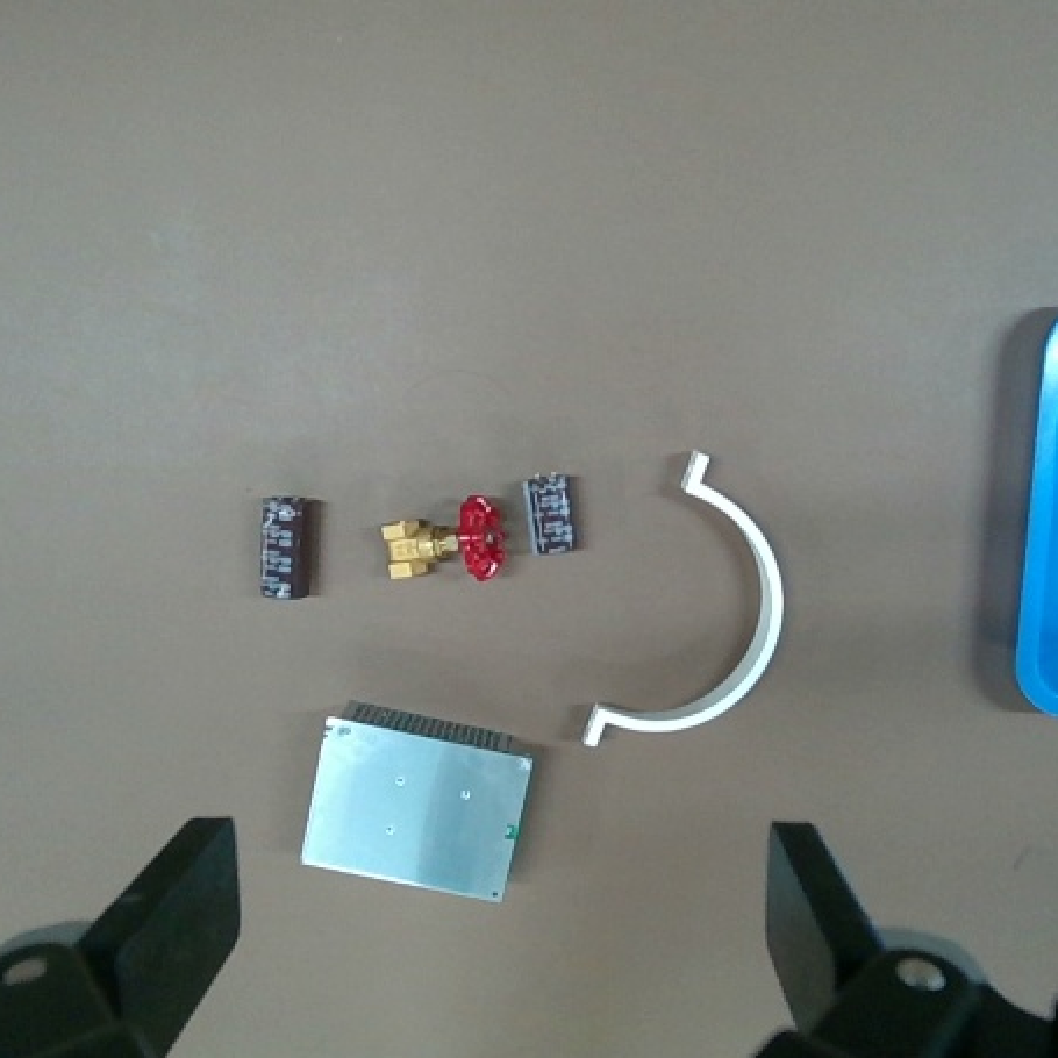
- depth from camera for the grey metal box near (419, 798)
Report lengths in cm. Reply in plain English.
- Along the camera's viewing axis, the grey metal box near (419, 798) is 56.0 cm out.
- Does the grey metal box near (419, 798) have a width larger than 9 cm? Answer yes or no.
- Yes.
